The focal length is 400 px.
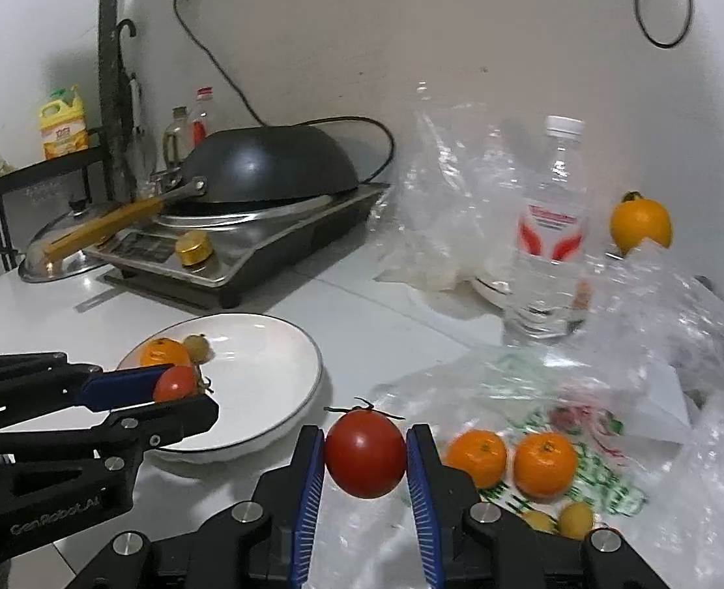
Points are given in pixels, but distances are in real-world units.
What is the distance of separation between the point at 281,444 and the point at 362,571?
11.4cm

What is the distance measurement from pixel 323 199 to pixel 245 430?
36.4cm

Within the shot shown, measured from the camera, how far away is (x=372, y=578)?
0.18m

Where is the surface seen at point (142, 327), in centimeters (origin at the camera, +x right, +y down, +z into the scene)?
(-25.5, 3.3, 41.6)

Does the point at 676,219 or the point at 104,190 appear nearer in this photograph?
the point at 676,219

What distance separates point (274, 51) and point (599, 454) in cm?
87.1

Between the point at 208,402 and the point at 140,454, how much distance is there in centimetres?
4.4

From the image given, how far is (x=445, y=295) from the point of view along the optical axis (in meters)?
0.48

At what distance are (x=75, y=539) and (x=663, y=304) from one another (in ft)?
1.41

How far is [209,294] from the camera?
17.55 inches

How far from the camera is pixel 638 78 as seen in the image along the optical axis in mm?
440

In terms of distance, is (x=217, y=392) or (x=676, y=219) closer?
(x=217, y=392)

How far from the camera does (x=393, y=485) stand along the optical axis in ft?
0.36

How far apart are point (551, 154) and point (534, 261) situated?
0.09 meters

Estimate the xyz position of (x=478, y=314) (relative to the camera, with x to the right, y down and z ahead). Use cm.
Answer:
(13.2, 2.2, 44.2)

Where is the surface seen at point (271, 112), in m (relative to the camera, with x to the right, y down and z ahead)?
(-0.193, -0.395, 0.788)

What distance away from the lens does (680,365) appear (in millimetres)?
216

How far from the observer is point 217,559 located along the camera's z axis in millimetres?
59

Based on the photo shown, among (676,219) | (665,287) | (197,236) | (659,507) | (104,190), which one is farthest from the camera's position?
(104,190)

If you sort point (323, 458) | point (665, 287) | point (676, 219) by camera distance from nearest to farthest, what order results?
1. point (323, 458)
2. point (665, 287)
3. point (676, 219)

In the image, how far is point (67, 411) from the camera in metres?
0.28

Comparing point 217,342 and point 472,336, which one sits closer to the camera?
point 217,342

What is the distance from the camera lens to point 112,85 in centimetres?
88.8
